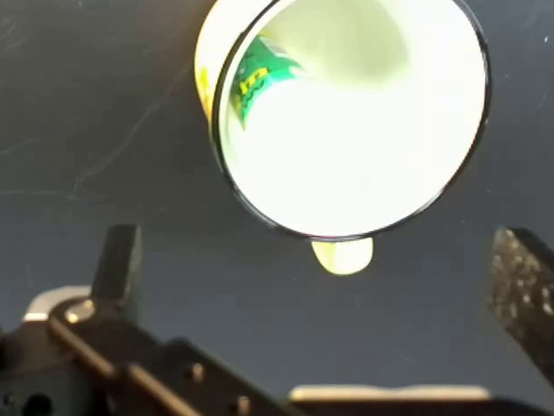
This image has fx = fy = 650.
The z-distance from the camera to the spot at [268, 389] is 0.375m.
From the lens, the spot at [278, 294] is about 0.349m away.
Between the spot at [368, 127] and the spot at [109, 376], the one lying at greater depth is the spot at [368, 127].
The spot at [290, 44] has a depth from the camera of 0.282m.
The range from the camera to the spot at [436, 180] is 0.238m.
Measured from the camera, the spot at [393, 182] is 0.238m away.
